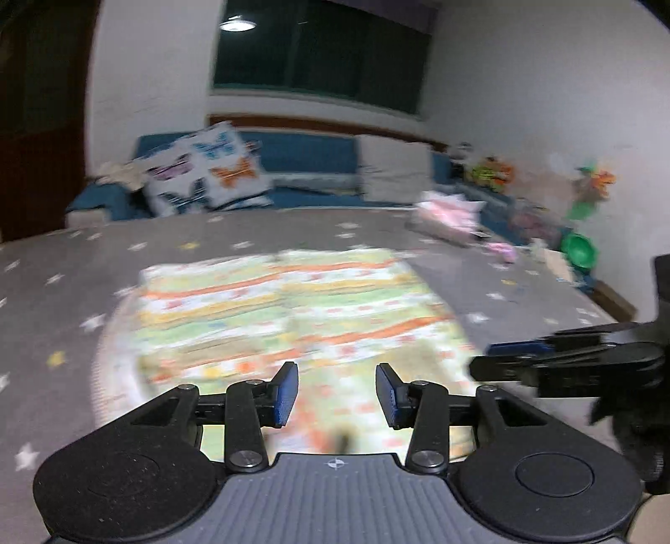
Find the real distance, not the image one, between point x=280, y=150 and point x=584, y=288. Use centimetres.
Approximately 191.5cm.
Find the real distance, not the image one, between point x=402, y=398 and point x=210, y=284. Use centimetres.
Approximately 29.3cm.
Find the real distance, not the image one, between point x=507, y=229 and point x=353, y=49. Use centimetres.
Approximately 205.3cm.
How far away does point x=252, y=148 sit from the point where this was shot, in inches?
Depth: 61.6in.
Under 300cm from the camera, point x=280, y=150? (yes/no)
yes
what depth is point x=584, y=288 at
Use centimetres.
Approximately 130.0cm.
